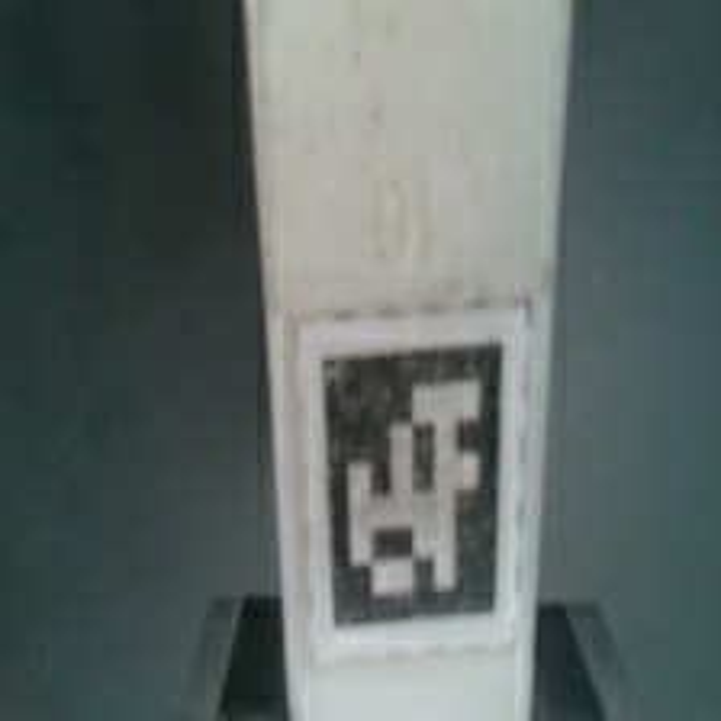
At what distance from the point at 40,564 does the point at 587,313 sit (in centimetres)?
15.5

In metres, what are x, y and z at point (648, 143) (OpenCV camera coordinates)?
(0.071, -0.030, 0.128)

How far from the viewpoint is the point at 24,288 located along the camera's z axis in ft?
0.419

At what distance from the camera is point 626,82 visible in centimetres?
12.4

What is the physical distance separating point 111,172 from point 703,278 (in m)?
0.152

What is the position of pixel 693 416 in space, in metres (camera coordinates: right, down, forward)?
(0.092, 0.010, 0.143)

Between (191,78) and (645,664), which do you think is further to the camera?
(645,664)

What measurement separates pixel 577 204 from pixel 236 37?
0.285 ft

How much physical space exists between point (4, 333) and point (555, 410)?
0.476 ft

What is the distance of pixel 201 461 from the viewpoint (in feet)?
0.456

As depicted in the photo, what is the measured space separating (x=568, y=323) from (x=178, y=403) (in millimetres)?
104

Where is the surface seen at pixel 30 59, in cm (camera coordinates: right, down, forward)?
(-7.7, -3.8, 11.7)

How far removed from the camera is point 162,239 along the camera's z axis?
0.127 meters

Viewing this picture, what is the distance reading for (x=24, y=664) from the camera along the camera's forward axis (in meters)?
0.149

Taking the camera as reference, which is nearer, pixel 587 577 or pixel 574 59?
pixel 574 59

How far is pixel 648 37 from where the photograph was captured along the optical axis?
122mm

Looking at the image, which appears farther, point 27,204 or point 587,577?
point 587,577

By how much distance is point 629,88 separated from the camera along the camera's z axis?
12.5cm

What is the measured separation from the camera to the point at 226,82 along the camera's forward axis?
0.394ft

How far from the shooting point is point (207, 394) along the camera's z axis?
13.5cm

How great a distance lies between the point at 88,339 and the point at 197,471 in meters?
0.033
